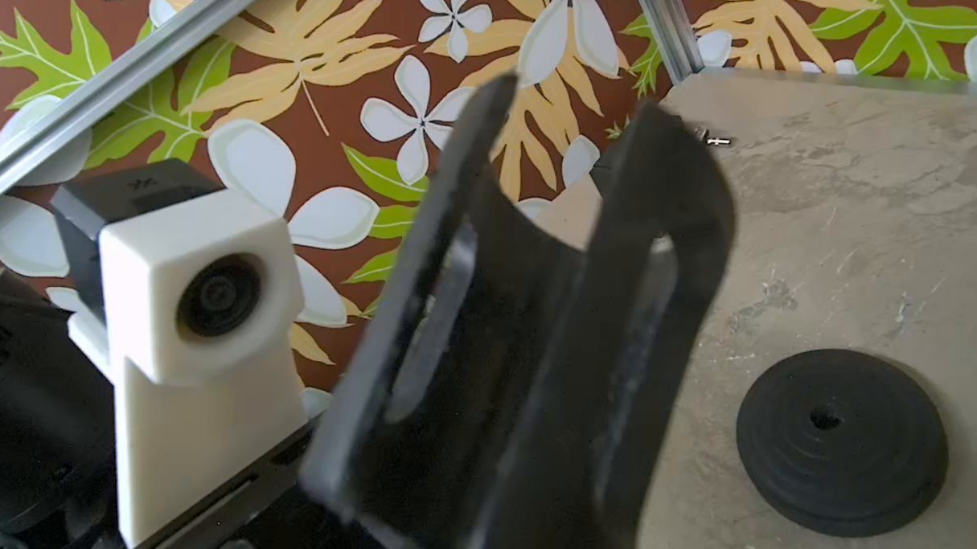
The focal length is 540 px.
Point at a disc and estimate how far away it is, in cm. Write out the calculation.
Position in the image: (839, 432)
Endpoints: (842, 350), (842, 536)
Apparent size = 536 − 350 = 186 px
Physical size ≈ 10.7 cm
Depth = focal length × physical size / apparent size = 540 × 10.7 / 186 = 31.1 cm
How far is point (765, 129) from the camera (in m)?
0.596
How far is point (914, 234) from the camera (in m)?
0.410
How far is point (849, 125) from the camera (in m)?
0.529
